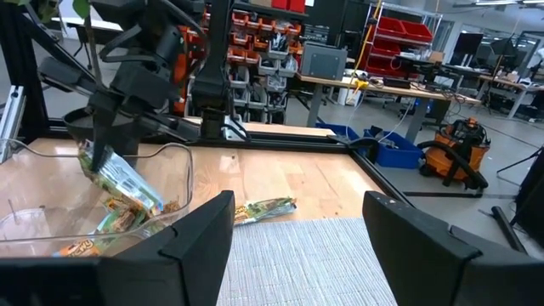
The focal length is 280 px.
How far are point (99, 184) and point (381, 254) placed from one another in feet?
1.12

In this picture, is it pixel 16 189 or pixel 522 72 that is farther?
pixel 522 72

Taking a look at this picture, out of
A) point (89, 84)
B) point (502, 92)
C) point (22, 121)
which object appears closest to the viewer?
point (89, 84)

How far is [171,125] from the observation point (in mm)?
353

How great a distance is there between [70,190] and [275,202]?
331mm

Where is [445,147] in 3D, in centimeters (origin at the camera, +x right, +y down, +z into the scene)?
(155.1, -6.3, 245.5)

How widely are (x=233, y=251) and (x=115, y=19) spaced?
1.029 feet

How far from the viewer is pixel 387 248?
0.288 ft

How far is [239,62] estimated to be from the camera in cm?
209.4

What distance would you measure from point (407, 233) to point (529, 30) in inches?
254.75

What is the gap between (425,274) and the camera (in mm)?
70

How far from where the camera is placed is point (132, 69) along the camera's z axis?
304 mm

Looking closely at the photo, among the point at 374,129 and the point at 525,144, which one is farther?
the point at 525,144

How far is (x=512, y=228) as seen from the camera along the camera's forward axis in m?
2.03

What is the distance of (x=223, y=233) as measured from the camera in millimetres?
89

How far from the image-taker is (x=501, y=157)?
3374 millimetres

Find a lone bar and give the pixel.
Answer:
(265, 208)

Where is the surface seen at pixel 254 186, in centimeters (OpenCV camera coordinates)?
(-3.5, 6.2, 53.2)
